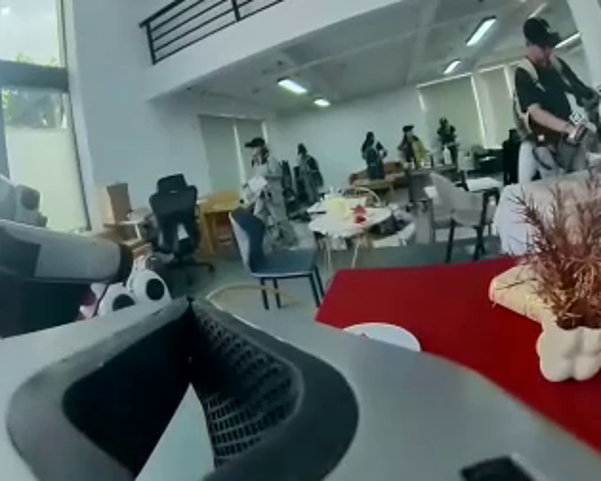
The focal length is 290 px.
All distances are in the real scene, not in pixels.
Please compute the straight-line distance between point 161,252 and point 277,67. 3.23 meters
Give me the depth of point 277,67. 3.93 meters
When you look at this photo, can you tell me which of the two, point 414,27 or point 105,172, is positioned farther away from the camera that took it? point 414,27
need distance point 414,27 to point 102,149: 4.44 meters
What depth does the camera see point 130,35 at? 2.89 meters
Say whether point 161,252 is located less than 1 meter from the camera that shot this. no
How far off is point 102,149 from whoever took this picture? 2.72 meters
